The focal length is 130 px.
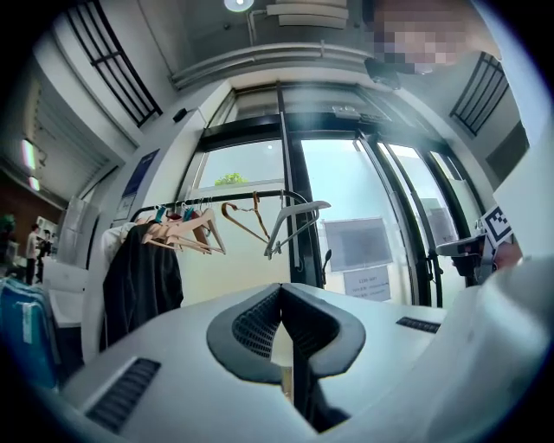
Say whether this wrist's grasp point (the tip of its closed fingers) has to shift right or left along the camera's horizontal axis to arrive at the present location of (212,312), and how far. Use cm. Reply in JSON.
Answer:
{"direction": "left", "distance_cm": 4.5}

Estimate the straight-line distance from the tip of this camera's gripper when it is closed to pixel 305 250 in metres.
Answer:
0.591

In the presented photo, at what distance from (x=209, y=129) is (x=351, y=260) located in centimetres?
186.5

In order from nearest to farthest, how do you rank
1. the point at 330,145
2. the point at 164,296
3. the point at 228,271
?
the point at 164,296
the point at 228,271
the point at 330,145

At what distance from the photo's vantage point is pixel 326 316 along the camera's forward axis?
2.37 inches

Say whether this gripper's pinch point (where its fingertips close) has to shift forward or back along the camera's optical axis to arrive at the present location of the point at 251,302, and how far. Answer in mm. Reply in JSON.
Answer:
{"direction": "back", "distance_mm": 36}

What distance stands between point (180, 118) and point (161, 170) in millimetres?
788

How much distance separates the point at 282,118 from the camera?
3.639 ft

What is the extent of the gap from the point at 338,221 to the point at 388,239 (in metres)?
0.361

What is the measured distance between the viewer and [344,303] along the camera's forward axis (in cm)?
6.9

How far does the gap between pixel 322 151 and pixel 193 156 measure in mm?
1217

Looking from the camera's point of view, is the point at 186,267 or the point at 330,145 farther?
the point at 330,145

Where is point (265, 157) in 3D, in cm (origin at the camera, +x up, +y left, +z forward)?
(57.7, 11.7, 111.4)

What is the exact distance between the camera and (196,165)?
1118 millimetres

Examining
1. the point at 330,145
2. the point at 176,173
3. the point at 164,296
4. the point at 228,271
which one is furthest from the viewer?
the point at 330,145

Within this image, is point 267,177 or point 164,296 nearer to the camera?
point 164,296

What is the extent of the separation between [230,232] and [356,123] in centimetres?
160.7

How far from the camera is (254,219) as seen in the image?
848 mm

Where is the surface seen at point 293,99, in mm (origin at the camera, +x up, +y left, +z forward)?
(1763, -214, 1482)

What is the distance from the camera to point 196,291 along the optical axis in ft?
2.309

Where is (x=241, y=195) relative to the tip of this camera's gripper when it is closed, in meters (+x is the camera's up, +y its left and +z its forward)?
(0.158, 0.161, 0.410)

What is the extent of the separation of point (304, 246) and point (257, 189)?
1.796ft

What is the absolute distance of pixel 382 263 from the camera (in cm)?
64.0

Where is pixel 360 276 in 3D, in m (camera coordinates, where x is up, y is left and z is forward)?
(-0.317, -0.464, 0.634)

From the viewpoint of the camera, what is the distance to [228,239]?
81.8 centimetres

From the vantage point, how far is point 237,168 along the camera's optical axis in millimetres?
1109

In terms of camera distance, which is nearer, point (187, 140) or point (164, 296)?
point (164, 296)
